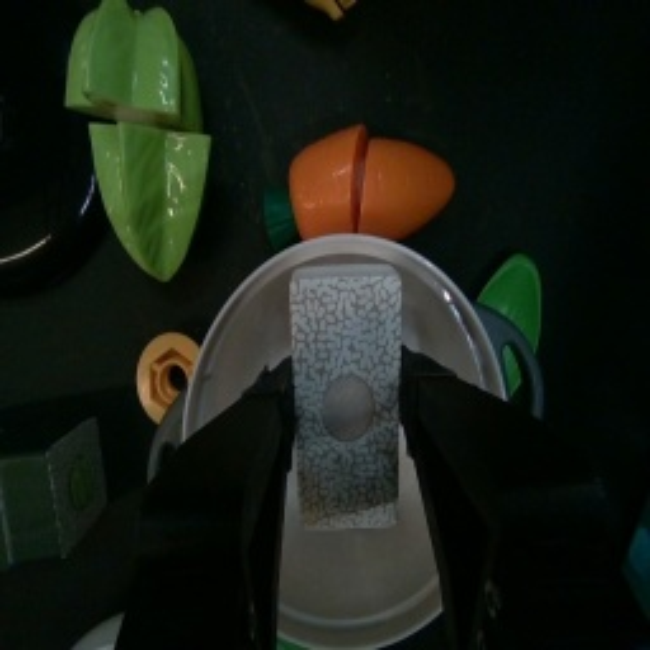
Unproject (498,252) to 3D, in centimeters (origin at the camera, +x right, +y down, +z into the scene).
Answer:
(10.4, -3.2, 24.2)

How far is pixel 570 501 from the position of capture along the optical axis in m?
0.072

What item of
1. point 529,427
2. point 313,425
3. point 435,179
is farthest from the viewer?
point 435,179

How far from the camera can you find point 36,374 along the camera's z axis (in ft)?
0.734

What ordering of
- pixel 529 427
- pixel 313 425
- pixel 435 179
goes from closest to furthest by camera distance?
pixel 529 427 → pixel 313 425 → pixel 435 179

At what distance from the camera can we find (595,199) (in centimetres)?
24.4

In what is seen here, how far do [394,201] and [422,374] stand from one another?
9.8 centimetres

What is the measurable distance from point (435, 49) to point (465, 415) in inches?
7.63

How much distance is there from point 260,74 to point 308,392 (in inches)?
6.28

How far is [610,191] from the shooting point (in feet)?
0.804

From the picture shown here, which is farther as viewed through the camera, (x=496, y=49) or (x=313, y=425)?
(x=496, y=49)

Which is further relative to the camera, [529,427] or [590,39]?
[590,39]

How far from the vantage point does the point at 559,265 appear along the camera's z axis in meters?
0.246

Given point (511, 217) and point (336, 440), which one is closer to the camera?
point (336, 440)

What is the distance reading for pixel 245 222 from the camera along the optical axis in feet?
0.743

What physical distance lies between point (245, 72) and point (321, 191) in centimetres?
7.9

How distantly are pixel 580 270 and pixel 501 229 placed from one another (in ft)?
0.184

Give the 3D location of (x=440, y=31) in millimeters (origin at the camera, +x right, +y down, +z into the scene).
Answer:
(66, -127, 229)

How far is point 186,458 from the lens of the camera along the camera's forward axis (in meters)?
0.084

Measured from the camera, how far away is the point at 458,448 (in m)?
0.089

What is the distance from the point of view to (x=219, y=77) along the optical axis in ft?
0.729

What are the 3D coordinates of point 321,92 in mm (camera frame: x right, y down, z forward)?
(-3, -98, 226)

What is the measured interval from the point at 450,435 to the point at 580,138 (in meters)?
0.221
